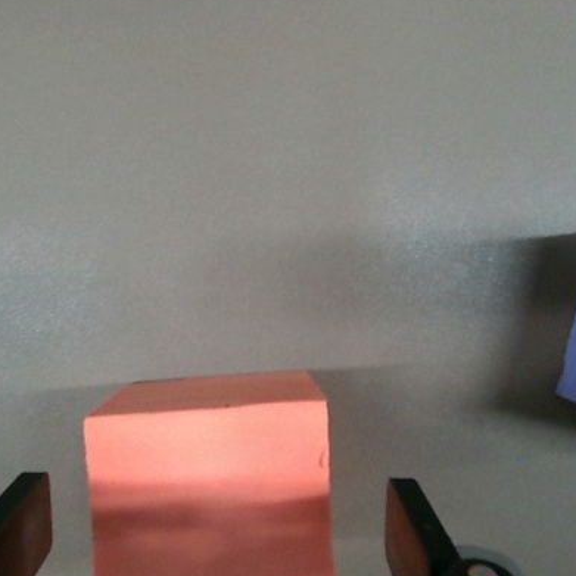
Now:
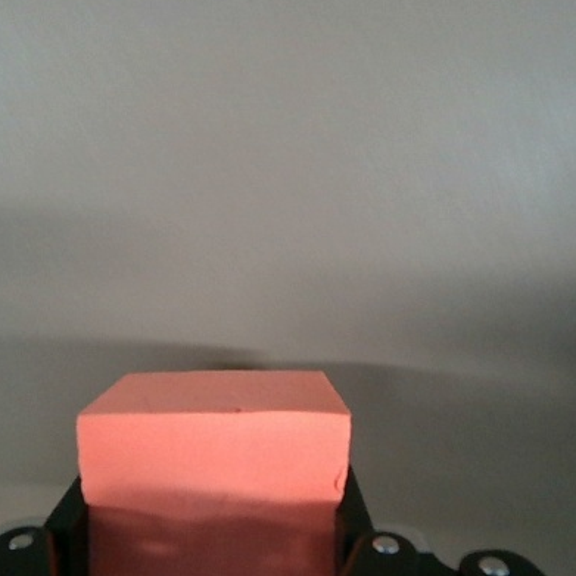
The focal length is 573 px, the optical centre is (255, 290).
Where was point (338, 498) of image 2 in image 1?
on the gripper
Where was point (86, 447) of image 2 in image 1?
moved
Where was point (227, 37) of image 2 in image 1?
out of view
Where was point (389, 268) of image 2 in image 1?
out of view
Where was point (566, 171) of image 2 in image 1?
out of view
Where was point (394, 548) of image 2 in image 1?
on the gripper
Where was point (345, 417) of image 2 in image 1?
moved
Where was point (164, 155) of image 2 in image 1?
out of view
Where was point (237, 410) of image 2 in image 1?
moved
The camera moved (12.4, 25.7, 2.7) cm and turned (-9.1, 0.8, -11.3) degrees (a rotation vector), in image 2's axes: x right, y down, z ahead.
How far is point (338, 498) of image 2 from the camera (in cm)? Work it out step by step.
Same point in image 1: it moves with the camera, so can't triangulate
Estimated depth ~ 13.3 cm
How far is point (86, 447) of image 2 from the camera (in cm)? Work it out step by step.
Same point in image 1: it moved, so can't triangulate
Estimated depth ~ 12.7 cm
